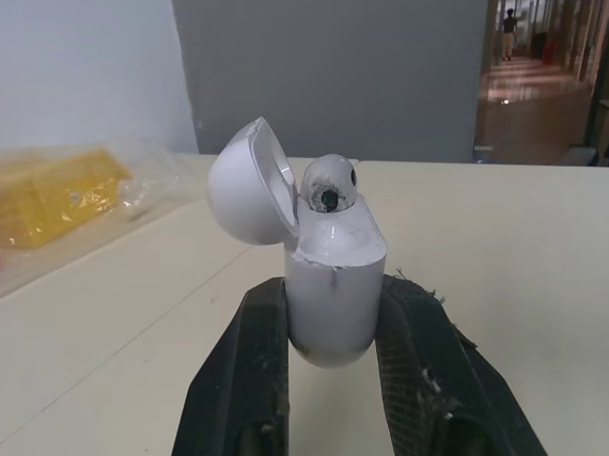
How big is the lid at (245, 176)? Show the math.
Physical span ≈ 2.1 cm
Edge pixels: (231, 140), (273, 244)
Span in the image = √((273 − 231)² + (244 − 140)²) = 112 px
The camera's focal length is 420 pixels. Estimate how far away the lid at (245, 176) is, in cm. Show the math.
Distance = focal length × physical span / span in the image = 420 × 2.1 / 112 = 7.9 cm
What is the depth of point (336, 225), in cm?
7.8
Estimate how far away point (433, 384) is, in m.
0.062
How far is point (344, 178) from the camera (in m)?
0.080
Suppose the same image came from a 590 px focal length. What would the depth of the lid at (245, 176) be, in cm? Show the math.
Distance = focal length × physical span / span in the image = 590 × 2.1 / 112 = 11.1 cm
